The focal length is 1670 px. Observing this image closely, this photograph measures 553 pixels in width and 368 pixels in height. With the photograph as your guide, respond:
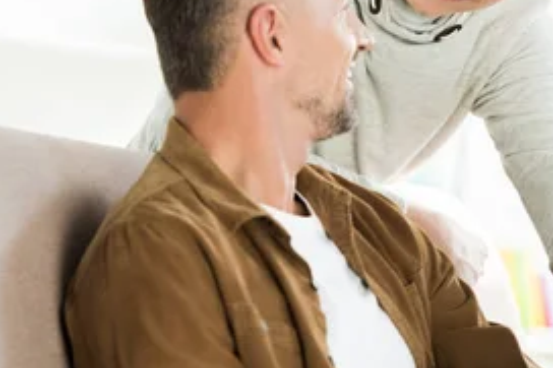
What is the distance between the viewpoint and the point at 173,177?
1.65 metres

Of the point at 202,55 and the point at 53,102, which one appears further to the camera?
the point at 53,102

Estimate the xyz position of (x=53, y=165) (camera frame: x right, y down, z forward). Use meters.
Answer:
(-0.22, -0.02, 1.68)

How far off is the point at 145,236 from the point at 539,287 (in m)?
2.96

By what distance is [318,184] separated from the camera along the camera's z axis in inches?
73.1

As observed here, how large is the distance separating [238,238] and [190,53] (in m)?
0.24

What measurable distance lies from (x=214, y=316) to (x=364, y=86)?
0.94 meters

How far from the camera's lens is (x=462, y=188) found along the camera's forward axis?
461 centimetres

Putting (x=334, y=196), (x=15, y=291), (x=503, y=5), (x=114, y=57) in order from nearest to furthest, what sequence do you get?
1. (x=15, y=291)
2. (x=334, y=196)
3. (x=503, y=5)
4. (x=114, y=57)

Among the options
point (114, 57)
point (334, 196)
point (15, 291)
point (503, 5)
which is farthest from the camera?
point (114, 57)

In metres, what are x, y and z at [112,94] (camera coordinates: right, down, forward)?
(-0.41, -0.22, 4.15)

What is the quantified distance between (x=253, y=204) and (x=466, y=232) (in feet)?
2.86

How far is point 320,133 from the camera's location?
179cm

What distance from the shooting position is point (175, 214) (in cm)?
155

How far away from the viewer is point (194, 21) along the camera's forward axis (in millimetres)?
1771

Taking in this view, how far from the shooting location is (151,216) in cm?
154

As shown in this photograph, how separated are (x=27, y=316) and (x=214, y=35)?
400mm

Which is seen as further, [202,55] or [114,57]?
[114,57]

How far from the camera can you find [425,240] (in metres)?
1.95

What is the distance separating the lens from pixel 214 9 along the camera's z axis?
1771 mm

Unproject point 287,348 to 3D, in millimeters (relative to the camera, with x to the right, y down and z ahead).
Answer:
(10, 153, 1557)

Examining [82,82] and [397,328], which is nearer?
[397,328]

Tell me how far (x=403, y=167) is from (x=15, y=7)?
177 centimetres
